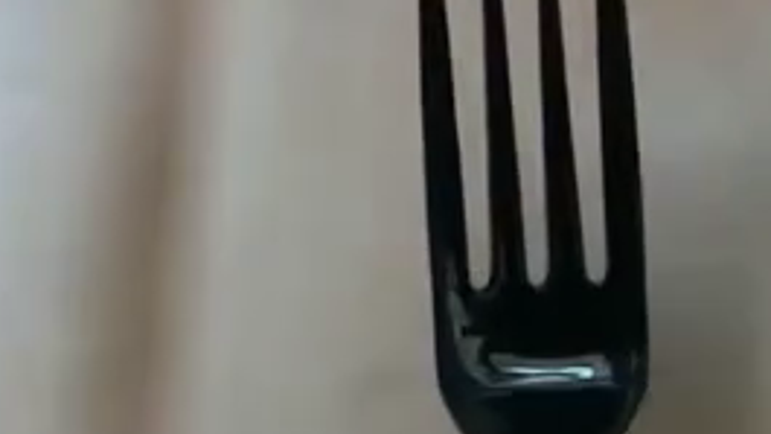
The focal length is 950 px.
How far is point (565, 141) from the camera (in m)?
0.102
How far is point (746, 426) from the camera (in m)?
0.115
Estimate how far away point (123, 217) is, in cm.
13.3
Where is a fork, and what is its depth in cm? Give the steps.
Pixel: (539, 345)
Endpoints: (437, 371), (647, 360)
Apparent span = √((647 − 437)² + (371 − 360)²) = 210 px
Actual span ≈ 2.2 cm
Depth = focal length × actual span ÷ apparent span = 950 × 2.2 ÷ 210 = 10.0 cm
